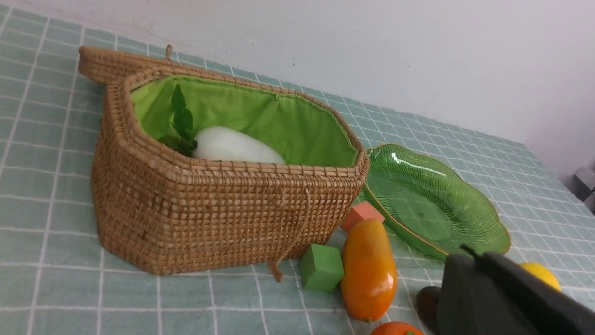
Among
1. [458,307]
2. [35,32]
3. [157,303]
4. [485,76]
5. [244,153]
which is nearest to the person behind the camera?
[458,307]

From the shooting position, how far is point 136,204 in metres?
0.383

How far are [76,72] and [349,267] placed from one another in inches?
18.15

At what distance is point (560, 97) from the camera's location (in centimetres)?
108.9

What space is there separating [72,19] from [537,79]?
96.2cm

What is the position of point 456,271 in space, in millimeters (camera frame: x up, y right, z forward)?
(-24, 37, 103)

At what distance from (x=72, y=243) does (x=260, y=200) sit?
176mm

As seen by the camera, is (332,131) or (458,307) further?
(332,131)

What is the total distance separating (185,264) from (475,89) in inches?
32.25

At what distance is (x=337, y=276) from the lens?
18.69 inches

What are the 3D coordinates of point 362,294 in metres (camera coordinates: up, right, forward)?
(-0.129, 0.066, 0.453)

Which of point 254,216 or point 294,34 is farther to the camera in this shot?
point 294,34

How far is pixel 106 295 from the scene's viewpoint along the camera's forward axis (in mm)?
386

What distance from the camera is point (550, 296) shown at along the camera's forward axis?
0.299 feet

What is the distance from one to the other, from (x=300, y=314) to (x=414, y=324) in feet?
0.472

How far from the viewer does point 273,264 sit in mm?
492

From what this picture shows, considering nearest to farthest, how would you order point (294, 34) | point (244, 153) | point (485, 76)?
point (244, 153) → point (294, 34) → point (485, 76)

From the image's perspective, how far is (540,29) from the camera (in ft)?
3.114

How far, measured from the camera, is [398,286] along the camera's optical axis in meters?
0.549

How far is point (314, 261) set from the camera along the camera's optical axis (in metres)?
0.471

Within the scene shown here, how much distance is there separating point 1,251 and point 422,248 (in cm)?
46.9

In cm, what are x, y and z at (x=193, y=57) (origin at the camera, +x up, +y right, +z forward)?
(19.2, -18.2, 78.8)

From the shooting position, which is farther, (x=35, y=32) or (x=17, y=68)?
(x=35, y=32)
